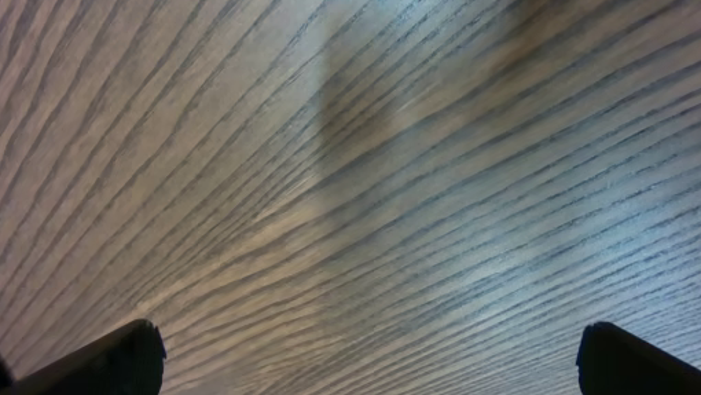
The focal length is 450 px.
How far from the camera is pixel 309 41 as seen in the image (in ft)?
0.48

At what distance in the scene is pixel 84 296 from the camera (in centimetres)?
24.3

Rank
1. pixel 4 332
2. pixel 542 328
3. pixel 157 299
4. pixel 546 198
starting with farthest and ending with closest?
pixel 4 332
pixel 157 299
pixel 542 328
pixel 546 198

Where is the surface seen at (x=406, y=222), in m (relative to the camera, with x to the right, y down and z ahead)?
(0.021, 0.009, 0.170)

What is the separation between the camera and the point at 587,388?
0.301 feet

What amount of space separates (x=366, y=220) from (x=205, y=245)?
0.254 ft

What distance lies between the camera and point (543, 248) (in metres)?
0.16

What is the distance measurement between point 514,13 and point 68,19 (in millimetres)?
158

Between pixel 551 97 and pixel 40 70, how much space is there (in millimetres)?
193

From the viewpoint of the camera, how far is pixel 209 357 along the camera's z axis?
24.0 centimetres

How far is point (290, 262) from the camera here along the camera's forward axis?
19.4 cm

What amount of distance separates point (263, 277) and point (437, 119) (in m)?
0.11

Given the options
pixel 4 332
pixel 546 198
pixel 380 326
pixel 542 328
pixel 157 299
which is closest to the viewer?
pixel 546 198

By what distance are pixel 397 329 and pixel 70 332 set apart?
0.19 metres

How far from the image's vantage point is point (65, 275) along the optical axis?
23.8 cm

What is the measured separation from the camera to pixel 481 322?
183mm

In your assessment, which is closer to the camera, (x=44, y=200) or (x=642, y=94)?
(x=642, y=94)

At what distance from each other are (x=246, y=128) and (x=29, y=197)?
0.415ft

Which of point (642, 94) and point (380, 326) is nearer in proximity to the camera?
point (642, 94)

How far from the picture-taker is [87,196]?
0.679 ft

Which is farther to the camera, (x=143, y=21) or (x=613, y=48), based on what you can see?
(x=143, y=21)

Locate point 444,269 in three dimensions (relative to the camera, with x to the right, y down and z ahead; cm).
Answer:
(3.7, 2.8, 17.5)

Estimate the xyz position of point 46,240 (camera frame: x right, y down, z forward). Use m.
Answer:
(-0.152, 0.021, 0.229)
